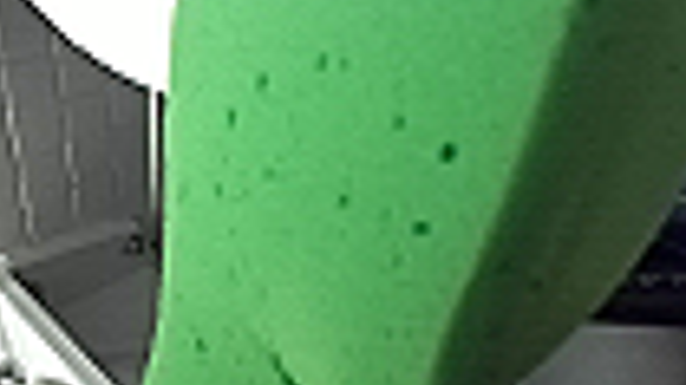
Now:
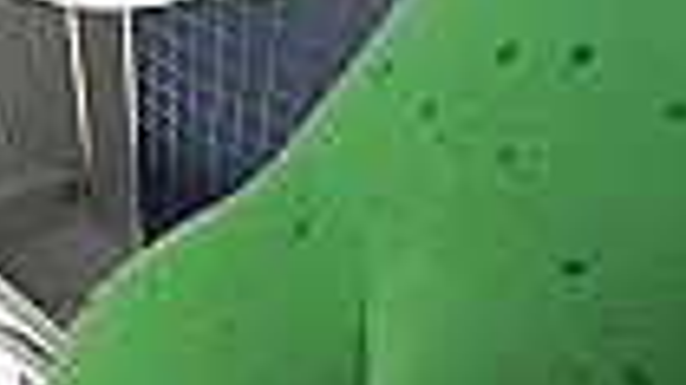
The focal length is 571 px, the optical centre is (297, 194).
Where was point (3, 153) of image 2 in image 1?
[75, 205]
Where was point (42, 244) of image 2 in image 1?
[105, 295]
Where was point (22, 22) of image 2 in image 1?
[105, 78]
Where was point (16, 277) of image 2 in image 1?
[78, 333]
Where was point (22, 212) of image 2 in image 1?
[89, 262]
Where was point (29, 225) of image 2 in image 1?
[94, 275]
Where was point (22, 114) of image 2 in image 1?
[97, 166]
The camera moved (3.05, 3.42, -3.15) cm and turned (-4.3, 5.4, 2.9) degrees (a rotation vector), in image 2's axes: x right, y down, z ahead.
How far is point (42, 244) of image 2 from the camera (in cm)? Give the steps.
Same point in image 1: (105, 295)
Lens distortion: small
Corrected for the turn = (105, 295) rotated by (4.3, -5.4, -2.9) degrees = (50, 265)
Shift in y = 265 - 244 = 21 px
Pixels from centre = 265 - 194 = 71 px
Depth = (focal length * move down - pixels from centre * move ahead) / shift = (571 * 3.42 - 71 * (-3.15)) / 21 = (1952.82 - (-223.65)) / 21 = 2176.47 / 21 = 103.6 cm
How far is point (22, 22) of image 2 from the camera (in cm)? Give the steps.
Same point in image 1: (105, 78)
Lens distortion: small
Corrected for the turn = (105, 78) rotated by (4.3, -5.4, -2.9) degrees = (32, 39)
Shift in y = 39 - 22 = 17 px
Pixels from centre = 39 - 194 = -155 px
Depth = (focal length * move down - pixels from centre * move ahead) / shift = (571 * 3.42 - (-155) * (-3.15)) / 17 = (1952.82 - 488.25) / 17 = 1464.57 / 17 = 86.2 cm
